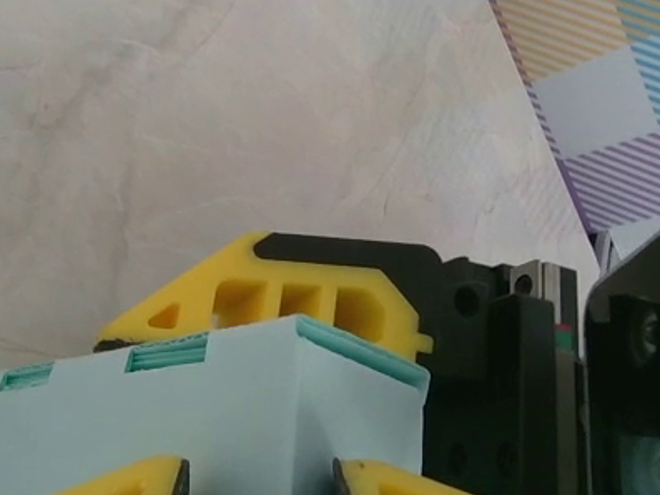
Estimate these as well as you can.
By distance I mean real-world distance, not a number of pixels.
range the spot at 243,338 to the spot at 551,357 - 7 centimeters.
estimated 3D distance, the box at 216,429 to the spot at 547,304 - 8 centimeters.
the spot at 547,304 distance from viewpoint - 14 centimeters.
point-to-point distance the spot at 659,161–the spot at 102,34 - 59 centimeters.
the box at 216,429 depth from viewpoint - 10 centimeters.
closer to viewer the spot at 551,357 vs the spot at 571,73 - The spot at 551,357.
